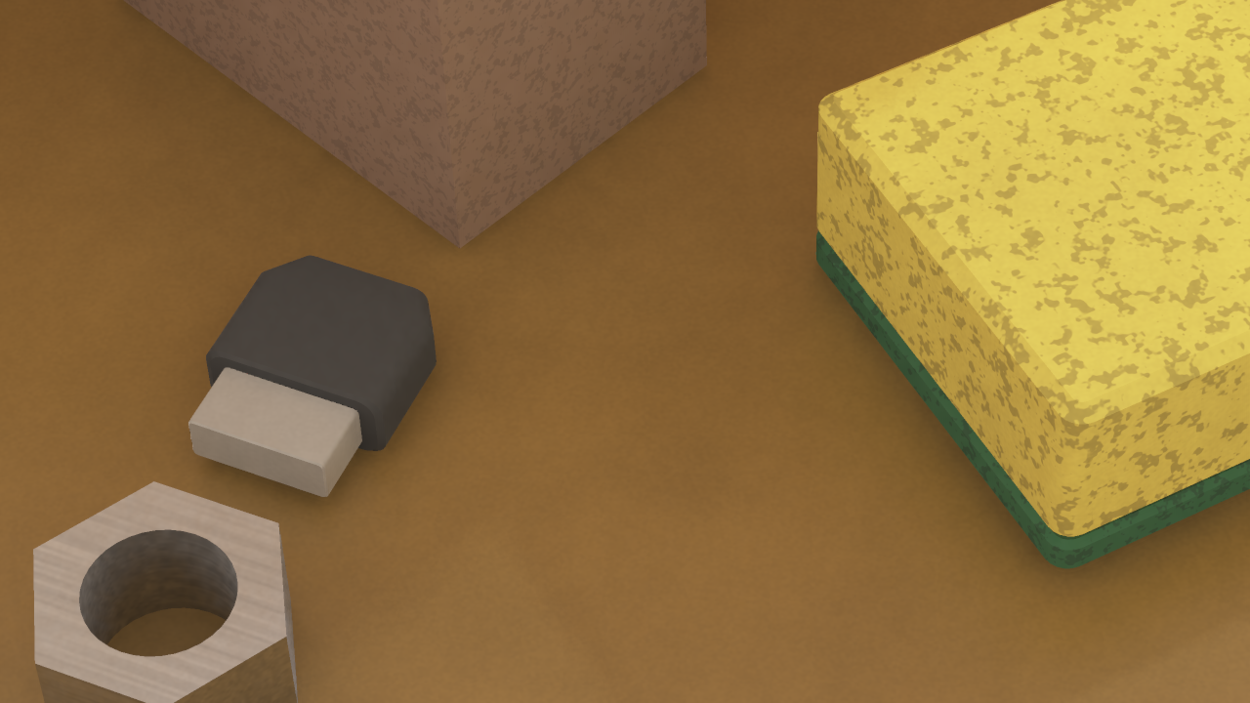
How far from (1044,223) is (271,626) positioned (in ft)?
0.379

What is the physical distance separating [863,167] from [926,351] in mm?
27

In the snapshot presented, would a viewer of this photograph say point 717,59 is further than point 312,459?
Yes

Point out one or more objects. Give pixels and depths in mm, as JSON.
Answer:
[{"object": "plug", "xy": [313, 372], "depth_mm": 518}]

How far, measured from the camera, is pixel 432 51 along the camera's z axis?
0.518 meters

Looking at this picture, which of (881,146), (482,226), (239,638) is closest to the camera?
(239,638)

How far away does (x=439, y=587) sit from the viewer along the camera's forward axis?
50.7 cm

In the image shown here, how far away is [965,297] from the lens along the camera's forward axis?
0.496m

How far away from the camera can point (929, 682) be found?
494 millimetres

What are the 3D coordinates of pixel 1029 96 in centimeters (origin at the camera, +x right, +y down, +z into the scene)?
(5.6, -3.5, 51.8)

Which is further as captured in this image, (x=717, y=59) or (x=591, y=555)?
(x=717, y=59)

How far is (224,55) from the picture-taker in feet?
1.859

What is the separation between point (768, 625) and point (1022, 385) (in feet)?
0.155

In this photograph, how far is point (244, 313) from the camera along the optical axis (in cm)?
52.5

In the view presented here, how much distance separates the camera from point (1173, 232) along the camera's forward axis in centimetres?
50.0

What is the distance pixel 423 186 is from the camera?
1.782 feet

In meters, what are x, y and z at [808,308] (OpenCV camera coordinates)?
(0.026, -0.006, 0.538)

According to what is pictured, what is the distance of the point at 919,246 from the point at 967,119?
22mm
